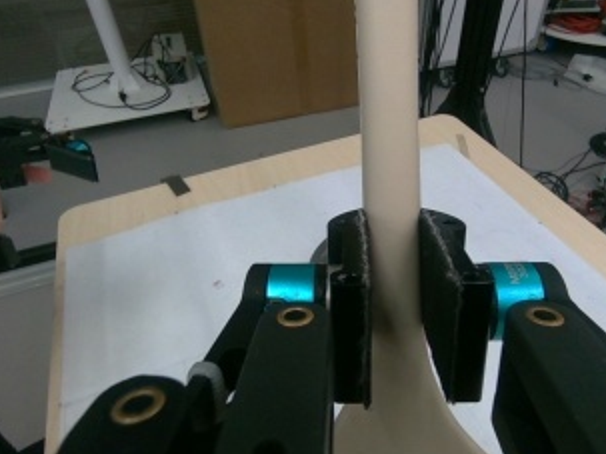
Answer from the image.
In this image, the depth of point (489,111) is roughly 6.6 ft.
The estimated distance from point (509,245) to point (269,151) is 4.8 ft.
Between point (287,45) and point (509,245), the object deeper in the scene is point (287,45).
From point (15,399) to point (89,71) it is 5.8 ft.
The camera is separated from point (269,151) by 6.0 ft.
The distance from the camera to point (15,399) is 3.6 ft.
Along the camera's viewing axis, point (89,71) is 7.7 ft out.
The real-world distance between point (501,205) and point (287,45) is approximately 5.0 ft.
